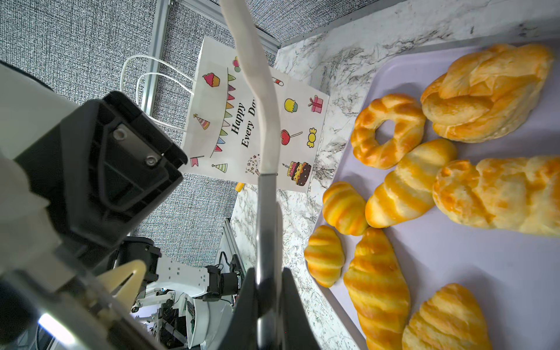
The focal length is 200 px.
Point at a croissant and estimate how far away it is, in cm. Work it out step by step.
Position in the image: (374, 280)
Endpoints: (352, 300), (405, 281)
Size in the image = √((405 - 352)² + (300 - 281)²) = 56 px
Real size ≈ 6.8 cm
Distance = focal length · real size / size in the image = 200 · 6.8 / 56 = 24.3 cm
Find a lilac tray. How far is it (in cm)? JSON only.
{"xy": [504, 264], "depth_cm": 18.0}
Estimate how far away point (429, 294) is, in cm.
22.3
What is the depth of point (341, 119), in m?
0.393
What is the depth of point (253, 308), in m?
0.066
